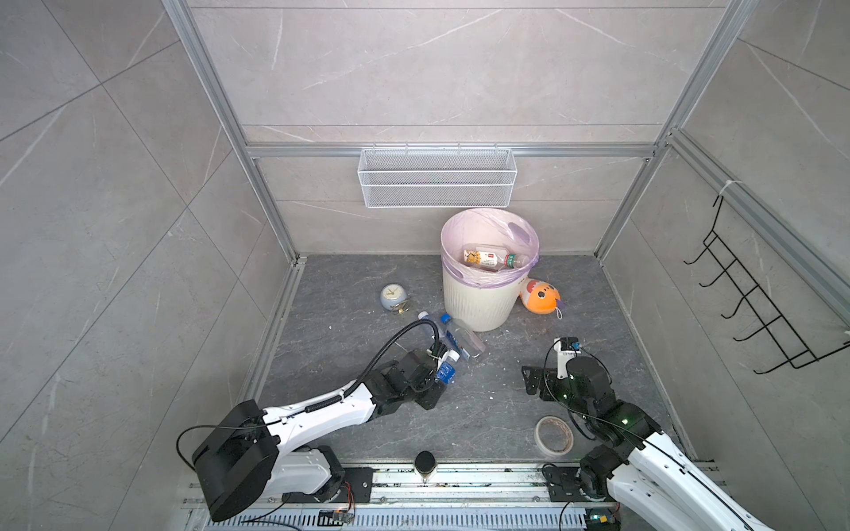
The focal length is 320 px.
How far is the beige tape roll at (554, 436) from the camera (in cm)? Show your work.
Opposite edges: (535, 436), (573, 436)
True span ≈ 10.0 cm
Apparent span = 573 - 535 = 38 px
Depth = focal length · true span / apparent span = 320 · 10.0 / 38 = 84.2 cm
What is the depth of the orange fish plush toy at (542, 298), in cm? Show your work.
Opposite edges: (538, 314), (547, 283)
True span ≈ 10.0 cm
Apparent span = √((547 - 538)² + (314 - 283)²) = 32 px
Depth = focal length · true span / apparent span = 320 · 10.0 / 32 = 100.0 cm
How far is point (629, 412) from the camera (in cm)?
56.7
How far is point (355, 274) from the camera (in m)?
1.171
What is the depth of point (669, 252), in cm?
94.2
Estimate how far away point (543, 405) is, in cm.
87.5
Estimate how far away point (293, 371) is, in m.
0.928
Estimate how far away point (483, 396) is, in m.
0.889
